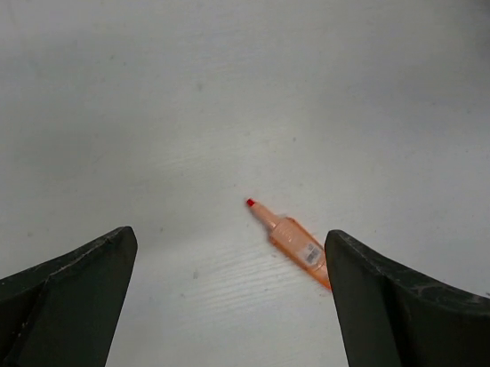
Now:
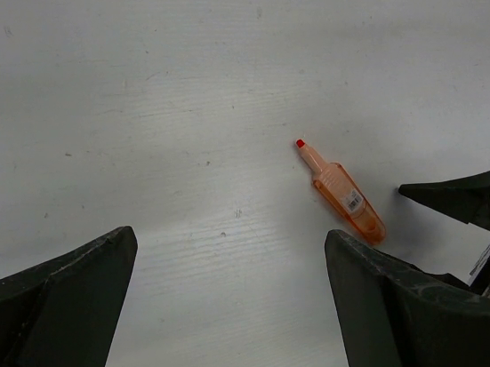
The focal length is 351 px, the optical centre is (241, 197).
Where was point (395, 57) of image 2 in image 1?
[343, 108]
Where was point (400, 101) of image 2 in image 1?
[354, 149]
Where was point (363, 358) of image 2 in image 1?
on the gripper
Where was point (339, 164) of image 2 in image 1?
[292, 219]
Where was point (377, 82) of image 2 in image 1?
[327, 134]
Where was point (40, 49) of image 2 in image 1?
[2, 145]
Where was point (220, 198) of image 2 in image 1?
[176, 261]
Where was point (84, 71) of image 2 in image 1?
[41, 159]
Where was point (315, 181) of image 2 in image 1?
[270, 238]
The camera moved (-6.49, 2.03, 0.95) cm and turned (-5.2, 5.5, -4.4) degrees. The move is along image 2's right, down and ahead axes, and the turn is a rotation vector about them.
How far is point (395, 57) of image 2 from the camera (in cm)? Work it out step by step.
In image 1: (343, 108)
Lens distortion: small
Without the rotation = (343, 108) rotated by (5.2, -5.5, 4.4) degrees = (317, 83)
Disparity in x = 317 - 395 = -78 px
Pixels from centre = 317 - 241 = 76 px
Depth = (focal length * move right - pixels from centre * move ahead) / disparity = (351 * (-6.49) - 76 * 0.95) / (-78) = (-2277.99 - 72.2) / (-78) = -2350.19 / (-78) = 30.1 cm
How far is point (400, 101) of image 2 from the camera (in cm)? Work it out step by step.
In image 1: (354, 149)
Lens distortion: small
Without the rotation = (354, 149) rotated by (5.2, -5.5, 4.4) degrees = (324, 125)
Disparity in x = 324 - 400 = -76 px
Pixels from centre = 324 - 241 = 83 px
Depth = (focal length * move right - pixels from centre * move ahead) / disparity = (351 * (-6.49) - 83 * 0.95) / (-76) = (-2277.99 - 78.85) / (-76) = -2356.84 / (-76) = 31.0 cm
